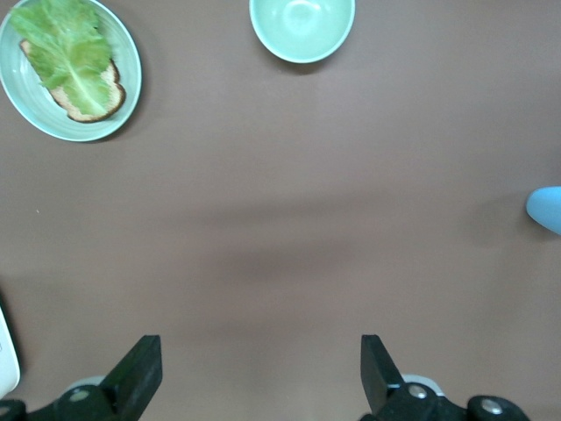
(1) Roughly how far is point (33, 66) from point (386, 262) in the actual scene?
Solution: about 61.6 cm
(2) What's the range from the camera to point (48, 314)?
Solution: about 59.8 cm
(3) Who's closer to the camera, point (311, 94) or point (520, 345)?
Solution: point (311, 94)
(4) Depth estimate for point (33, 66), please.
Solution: about 48.4 cm
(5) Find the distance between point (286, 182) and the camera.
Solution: about 54.5 cm
